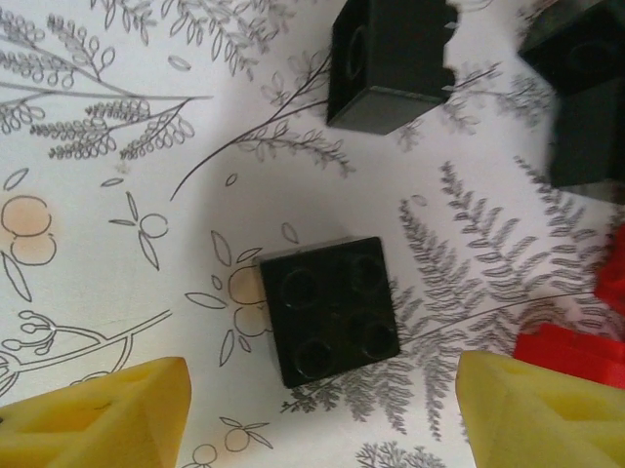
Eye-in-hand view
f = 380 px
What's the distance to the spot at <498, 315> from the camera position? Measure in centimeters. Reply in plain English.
The spot at <498, 315> lies at roughly 12.8 cm from the camera.

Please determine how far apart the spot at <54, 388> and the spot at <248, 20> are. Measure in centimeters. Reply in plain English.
The 3D distance between the spot at <54, 388> and the spot at <248, 20> comes to 10.9 cm.

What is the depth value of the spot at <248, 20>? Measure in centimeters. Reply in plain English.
In this image, the depth of the spot at <248, 20> is roughly 10.6 cm.

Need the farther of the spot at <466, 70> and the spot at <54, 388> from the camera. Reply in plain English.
Looking at the spot at <466, 70> and the spot at <54, 388>, the one further back is the spot at <466, 70>.

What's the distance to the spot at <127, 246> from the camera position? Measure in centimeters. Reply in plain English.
The spot at <127, 246> appears at a camera distance of 9.8 cm.

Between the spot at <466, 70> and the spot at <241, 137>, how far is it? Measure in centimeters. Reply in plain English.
From the spot at <241, 137> to the spot at <466, 70> it is 7.8 cm.

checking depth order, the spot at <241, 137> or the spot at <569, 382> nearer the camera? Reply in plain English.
Of the spot at <241, 137> and the spot at <569, 382>, the lower depth value goes to the spot at <569, 382>.

